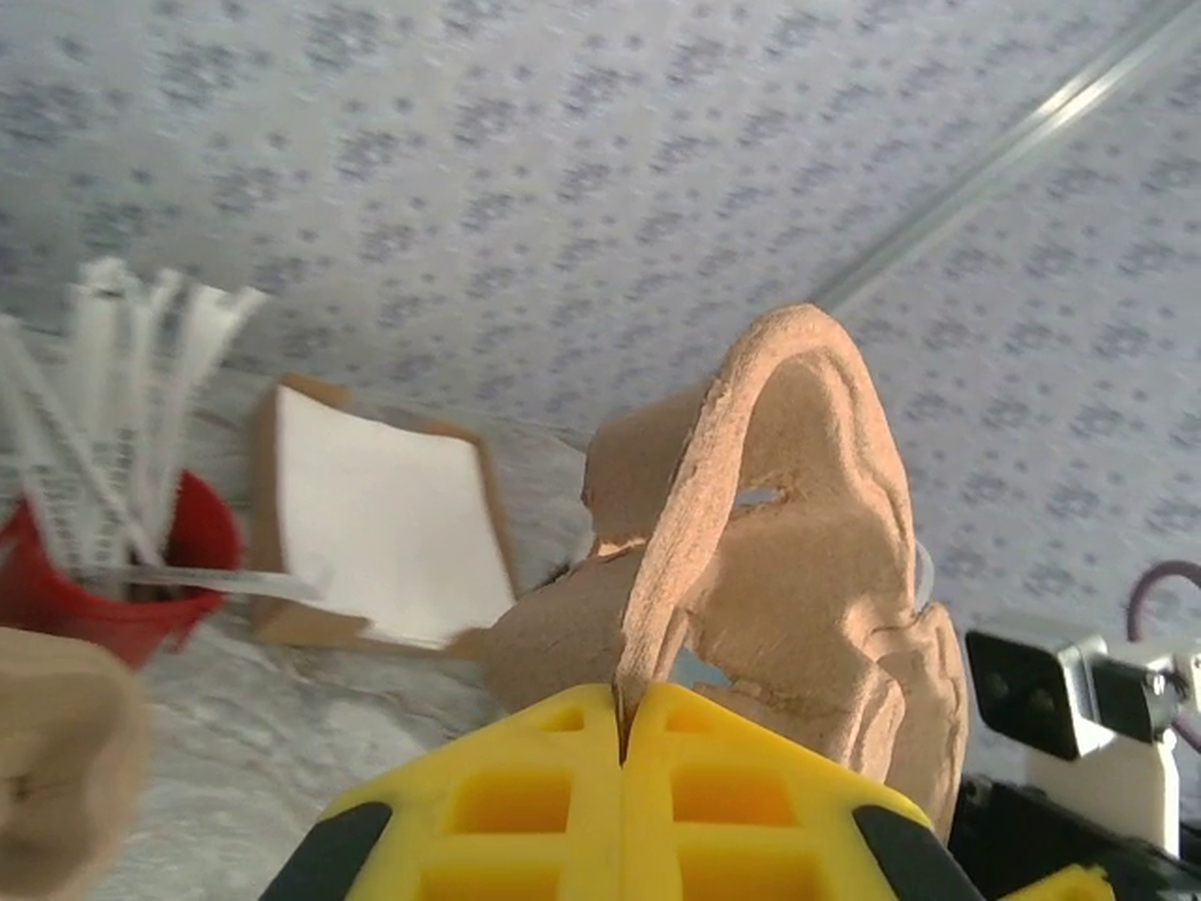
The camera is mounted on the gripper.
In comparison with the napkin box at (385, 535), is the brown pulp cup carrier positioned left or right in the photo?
right
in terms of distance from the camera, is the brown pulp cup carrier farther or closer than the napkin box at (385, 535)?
closer
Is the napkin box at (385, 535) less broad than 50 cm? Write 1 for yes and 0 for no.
1
